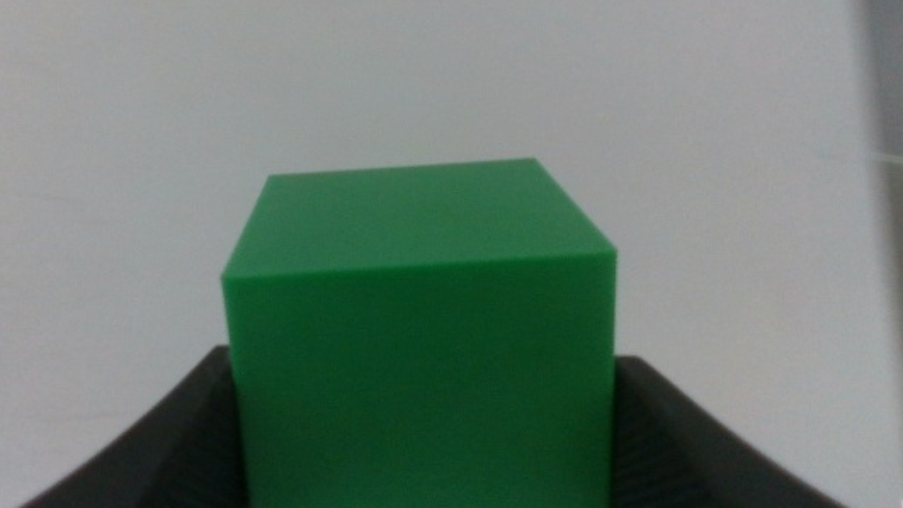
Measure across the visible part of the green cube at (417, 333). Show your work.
Physical size ~ 5.2 cm
Opposite edges: (230, 333), (613, 333)
Size in pixels = 613 - 230 = 383 px
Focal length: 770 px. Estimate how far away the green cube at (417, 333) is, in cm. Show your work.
Distance = focal length * physical size / size in pixels = 770 * 5.2 / 383 = 10.5 cm
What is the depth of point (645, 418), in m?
0.096
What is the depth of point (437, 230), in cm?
10.9
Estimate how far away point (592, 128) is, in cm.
25.6
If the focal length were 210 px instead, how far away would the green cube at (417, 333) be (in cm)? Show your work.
Distance = focal length * physical size / size in pixels = 210 * 5.2 / 383 = 2.9 cm
